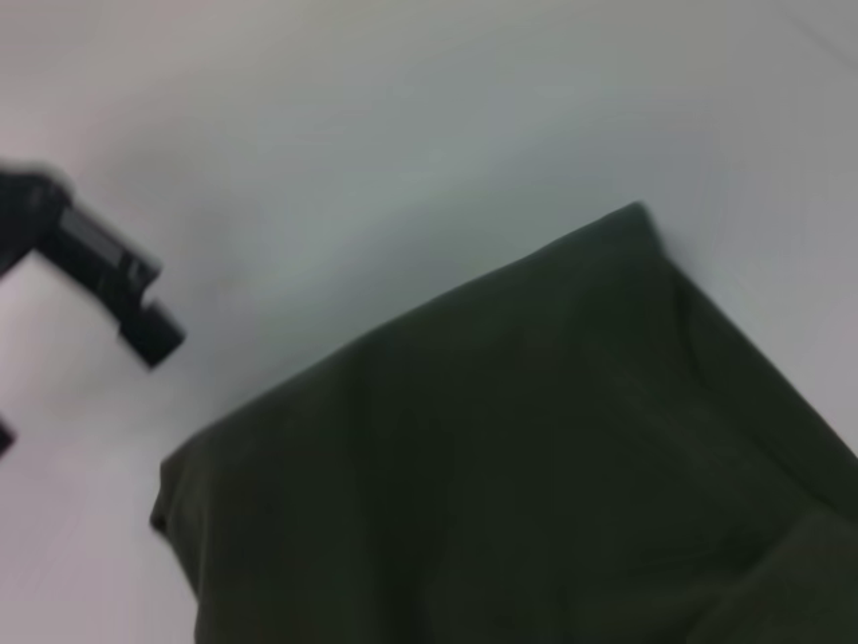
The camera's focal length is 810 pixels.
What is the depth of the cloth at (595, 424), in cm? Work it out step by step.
Physical size ≈ 24.6 cm
Opposite edges: (213, 424), (826, 424)
Size in the image = 826 - 213 = 613 px
Distance = focal length * physical size / size in the image = 810 * 24.6 / 613 = 32.5 cm
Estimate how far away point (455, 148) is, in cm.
42.6
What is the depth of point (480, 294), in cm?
35.5
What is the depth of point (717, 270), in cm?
37.7
